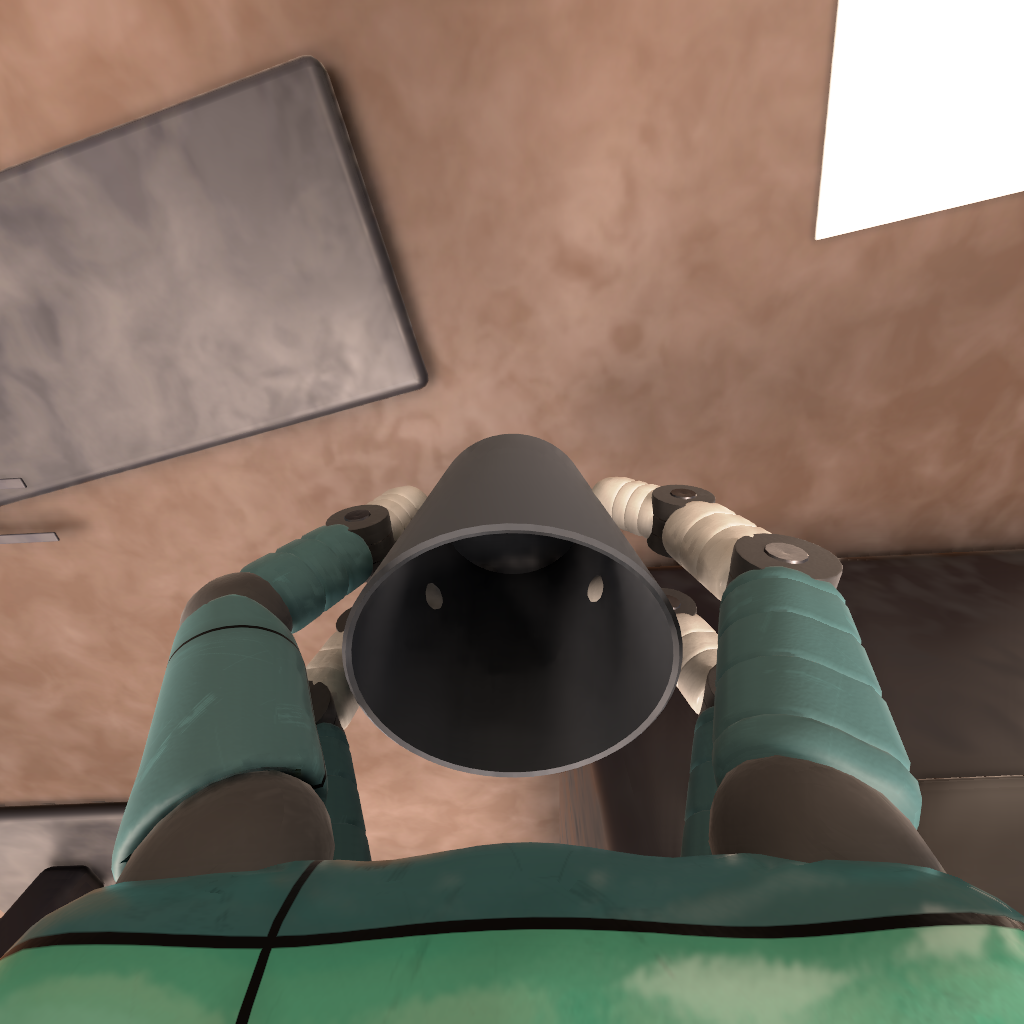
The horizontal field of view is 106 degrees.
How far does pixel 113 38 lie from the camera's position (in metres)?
0.201

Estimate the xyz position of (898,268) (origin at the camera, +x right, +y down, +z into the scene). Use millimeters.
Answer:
(250, -157, 247)

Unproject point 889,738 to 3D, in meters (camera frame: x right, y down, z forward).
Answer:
(0.041, 0.025, 0.042)

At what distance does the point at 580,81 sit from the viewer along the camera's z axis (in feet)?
0.686

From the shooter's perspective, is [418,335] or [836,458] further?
[836,458]

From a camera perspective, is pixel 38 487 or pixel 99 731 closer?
pixel 38 487

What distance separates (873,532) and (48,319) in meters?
0.621

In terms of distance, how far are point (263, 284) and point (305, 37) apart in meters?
0.123

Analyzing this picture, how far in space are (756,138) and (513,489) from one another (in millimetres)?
284

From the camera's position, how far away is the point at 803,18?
0.200 metres

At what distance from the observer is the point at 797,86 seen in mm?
211

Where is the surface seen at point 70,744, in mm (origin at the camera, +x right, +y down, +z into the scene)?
(-499, 263, 432)

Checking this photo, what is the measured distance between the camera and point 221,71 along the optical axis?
0.677 ft

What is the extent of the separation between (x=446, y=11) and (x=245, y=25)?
0.345ft

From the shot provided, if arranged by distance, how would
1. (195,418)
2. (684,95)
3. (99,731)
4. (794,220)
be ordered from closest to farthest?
(684,95) < (794,220) < (195,418) < (99,731)

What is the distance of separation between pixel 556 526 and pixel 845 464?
0.345 metres

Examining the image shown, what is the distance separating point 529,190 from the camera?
0.750 ft

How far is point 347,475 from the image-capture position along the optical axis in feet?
0.991

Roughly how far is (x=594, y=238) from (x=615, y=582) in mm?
226

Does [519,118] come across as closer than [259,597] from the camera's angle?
No

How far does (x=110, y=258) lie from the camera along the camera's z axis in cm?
22.6

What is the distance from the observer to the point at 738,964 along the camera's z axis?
0.93 inches

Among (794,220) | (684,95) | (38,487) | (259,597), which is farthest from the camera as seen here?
(38,487)
